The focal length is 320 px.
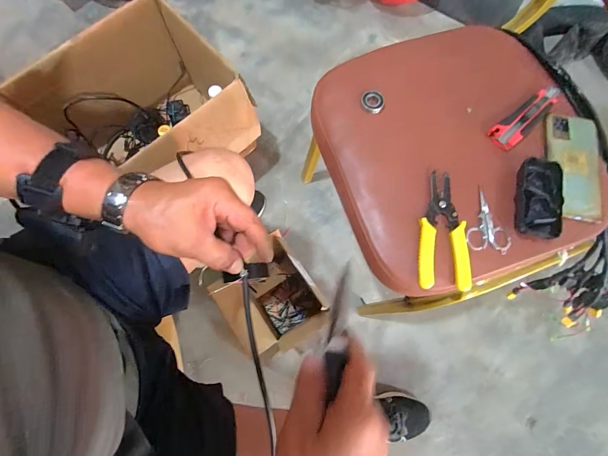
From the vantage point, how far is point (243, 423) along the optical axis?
40.6 cm

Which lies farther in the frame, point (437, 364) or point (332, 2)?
point (332, 2)

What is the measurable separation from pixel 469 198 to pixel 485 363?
56.4cm

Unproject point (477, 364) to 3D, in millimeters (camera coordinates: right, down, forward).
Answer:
(434, 342, 792)

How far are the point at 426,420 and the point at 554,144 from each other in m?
0.638

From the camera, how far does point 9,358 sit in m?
0.225

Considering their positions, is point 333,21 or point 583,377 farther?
point 333,21

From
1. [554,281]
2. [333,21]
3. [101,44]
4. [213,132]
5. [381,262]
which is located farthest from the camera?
[333,21]

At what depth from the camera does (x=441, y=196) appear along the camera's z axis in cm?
42.9

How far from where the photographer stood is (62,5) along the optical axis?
1.028 m

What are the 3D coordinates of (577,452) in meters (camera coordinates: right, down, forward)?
(0.650, 0.533, 0.754)

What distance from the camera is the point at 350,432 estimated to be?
204mm

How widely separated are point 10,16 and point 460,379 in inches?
69.62

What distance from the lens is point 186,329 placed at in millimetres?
817

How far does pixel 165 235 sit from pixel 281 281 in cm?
58.7

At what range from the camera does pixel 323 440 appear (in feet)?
0.674

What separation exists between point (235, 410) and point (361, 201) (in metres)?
0.336

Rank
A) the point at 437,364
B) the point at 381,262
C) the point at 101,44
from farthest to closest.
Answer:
the point at 101,44, the point at 437,364, the point at 381,262

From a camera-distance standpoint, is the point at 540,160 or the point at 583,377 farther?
the point at 583,377

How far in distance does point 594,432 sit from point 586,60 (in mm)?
1068

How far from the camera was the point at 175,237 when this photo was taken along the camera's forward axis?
0.268 m

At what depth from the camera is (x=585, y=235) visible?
429 mm

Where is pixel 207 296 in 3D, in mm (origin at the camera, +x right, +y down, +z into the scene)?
(-235, 166, 771)
